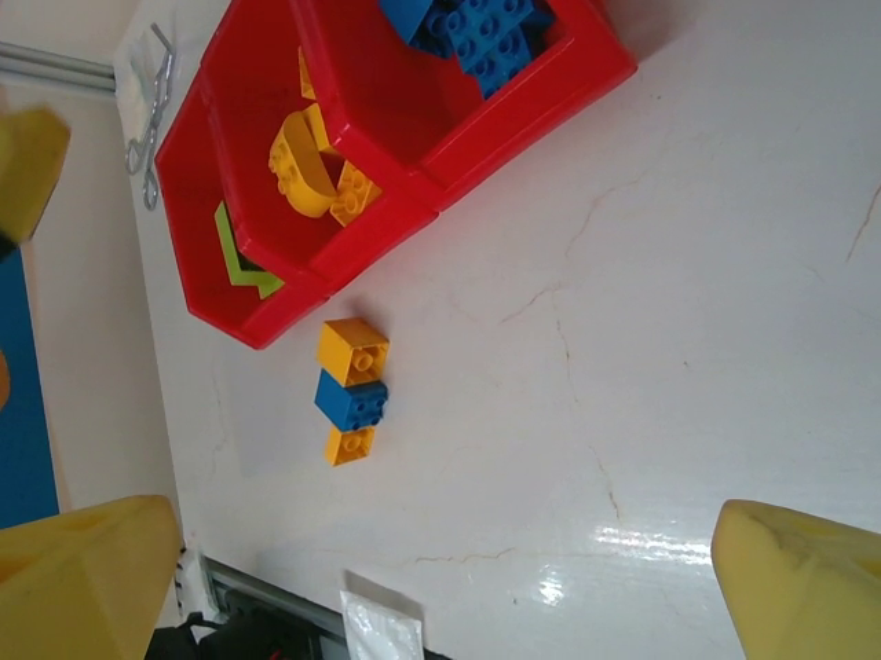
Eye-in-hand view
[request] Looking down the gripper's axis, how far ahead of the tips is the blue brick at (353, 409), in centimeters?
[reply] Around 23.4 centimeters.
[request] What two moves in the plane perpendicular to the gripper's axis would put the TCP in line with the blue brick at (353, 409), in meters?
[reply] Left: 0.061 meters and down: 0.140 meters.
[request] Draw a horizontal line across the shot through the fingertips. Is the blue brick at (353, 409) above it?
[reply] Yes.
